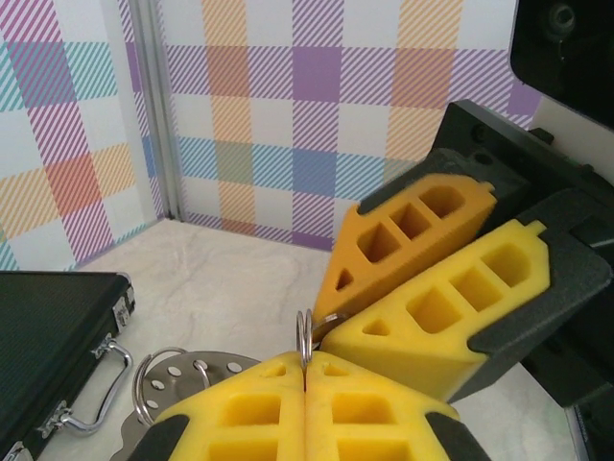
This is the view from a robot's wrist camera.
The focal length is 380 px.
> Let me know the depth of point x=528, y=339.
3.5 in
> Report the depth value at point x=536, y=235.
3.9 in
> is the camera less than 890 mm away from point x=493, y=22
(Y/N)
Y
